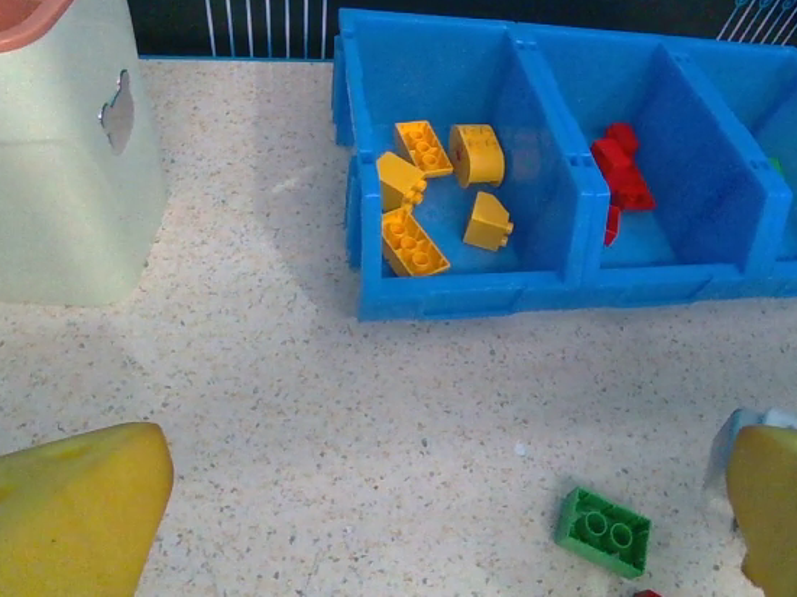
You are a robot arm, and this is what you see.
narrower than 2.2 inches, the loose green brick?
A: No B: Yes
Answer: B
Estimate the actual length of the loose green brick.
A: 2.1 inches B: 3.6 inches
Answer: A
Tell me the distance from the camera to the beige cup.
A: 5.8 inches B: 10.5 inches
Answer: B
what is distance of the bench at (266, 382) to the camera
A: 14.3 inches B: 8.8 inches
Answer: A
